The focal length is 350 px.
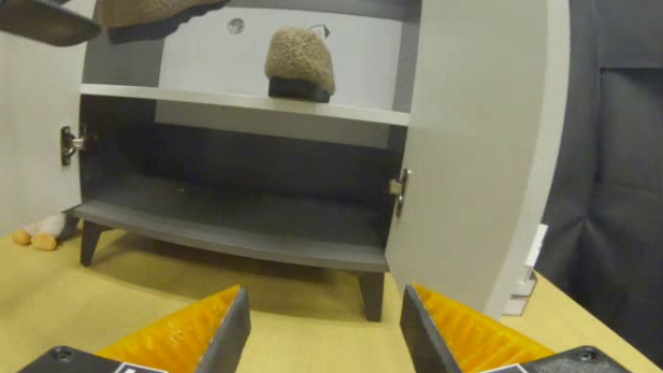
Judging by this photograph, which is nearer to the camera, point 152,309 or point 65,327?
point 65,327

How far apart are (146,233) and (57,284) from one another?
0.200 m

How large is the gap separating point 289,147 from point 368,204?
186 millimetres

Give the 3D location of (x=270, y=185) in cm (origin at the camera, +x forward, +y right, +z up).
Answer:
(64.7, -11.6, 0.1)

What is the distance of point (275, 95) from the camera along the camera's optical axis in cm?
34.1

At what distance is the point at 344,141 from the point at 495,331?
543 mm

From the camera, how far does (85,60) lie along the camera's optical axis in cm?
37.5

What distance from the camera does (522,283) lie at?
1.515 ft

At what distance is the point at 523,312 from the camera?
0.487 metres

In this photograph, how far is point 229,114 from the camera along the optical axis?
0.621m

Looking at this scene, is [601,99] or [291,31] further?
[601,99]

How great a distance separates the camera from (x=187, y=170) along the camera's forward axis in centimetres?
64.9

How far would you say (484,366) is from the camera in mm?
84

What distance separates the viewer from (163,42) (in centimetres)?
60.0

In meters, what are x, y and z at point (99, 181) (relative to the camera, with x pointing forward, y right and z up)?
(0.465, -0.372, 0.000)

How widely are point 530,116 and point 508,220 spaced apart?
0.194ft

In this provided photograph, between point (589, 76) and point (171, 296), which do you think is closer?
point (171, 296)

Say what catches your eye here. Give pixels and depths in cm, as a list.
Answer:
- shoe cabinet (279, 82): 32.8 cm
